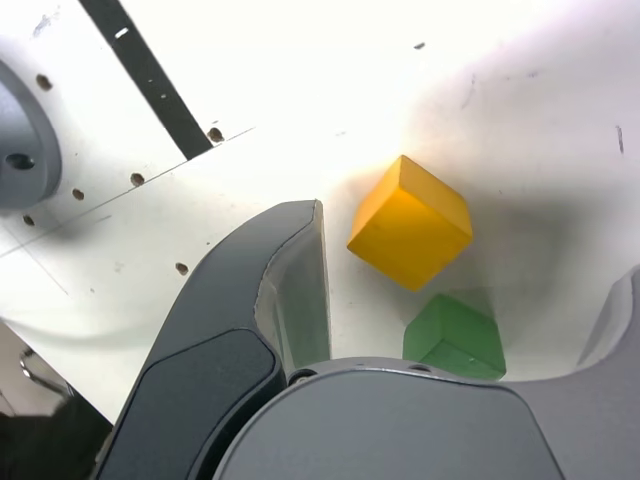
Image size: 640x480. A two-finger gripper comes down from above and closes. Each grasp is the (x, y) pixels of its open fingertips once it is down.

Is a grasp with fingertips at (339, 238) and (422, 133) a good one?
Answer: Yes

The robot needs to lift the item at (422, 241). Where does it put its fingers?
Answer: [[333, 178], [467, 258]]

